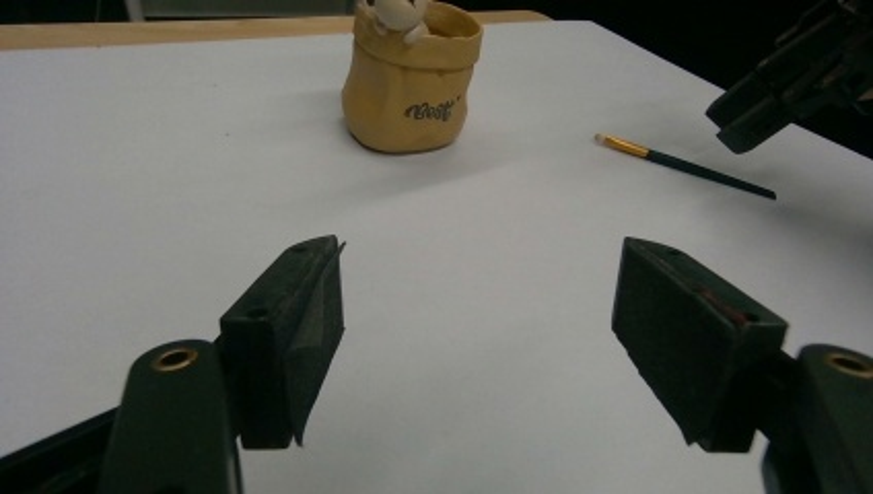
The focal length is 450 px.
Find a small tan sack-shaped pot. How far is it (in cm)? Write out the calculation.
Position in the image: (412, 87)
Edge pixels: (350, 67), (468, 86)
Size in pixels = √((468 - 350)² + (86 - 67)²) = 120 px
True size ≈ 7.4 cm
Distance from the camera = focal length · true size / size in pixels = 450 · 7.4 / 120 = 27.8 cm
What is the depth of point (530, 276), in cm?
24.0
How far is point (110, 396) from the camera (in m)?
0.155
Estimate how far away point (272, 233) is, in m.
0.226
